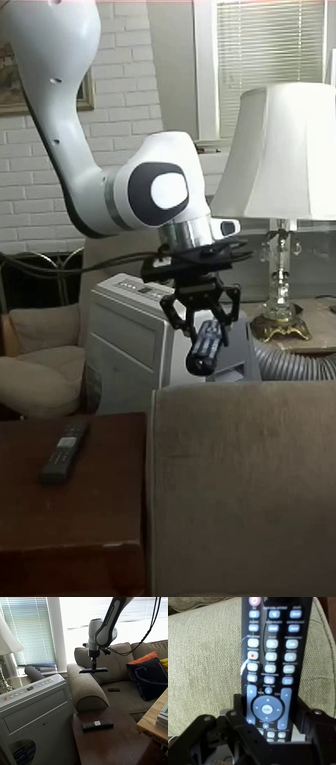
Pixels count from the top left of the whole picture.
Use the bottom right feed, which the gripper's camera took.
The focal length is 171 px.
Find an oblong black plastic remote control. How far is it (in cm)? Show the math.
Position in the image: (273, 669)
Opposite edges: (241, 668), (301, 669)
Size in the image = √((301 − 241)² + (669 − 668)²) = 60 px
True size ≈ 4.7 cm
Distance = focal length × true size ÷ size in the image = 171 × 4.7 ÷ 60 = 13.4 cm
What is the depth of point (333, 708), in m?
0.302
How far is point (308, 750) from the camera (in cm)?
9.0
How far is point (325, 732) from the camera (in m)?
0.095
